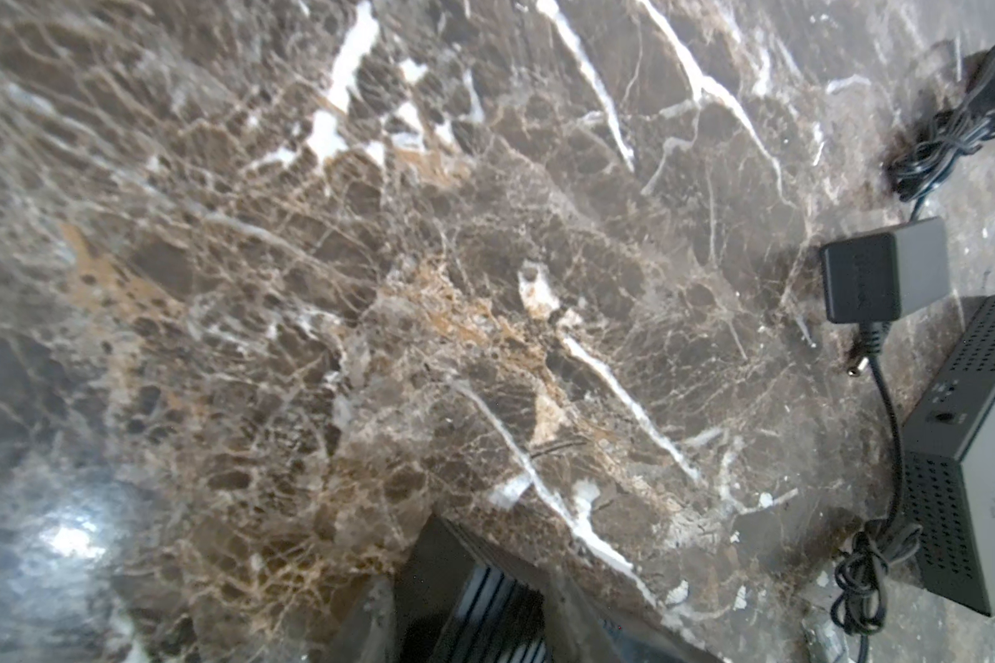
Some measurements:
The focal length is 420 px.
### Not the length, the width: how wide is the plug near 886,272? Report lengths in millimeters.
About 35 millimeters, judging by the image.

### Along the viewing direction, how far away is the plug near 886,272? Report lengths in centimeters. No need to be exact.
That's 17 centimeters.

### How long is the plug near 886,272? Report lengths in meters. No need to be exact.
I'd say 0.05 meters.

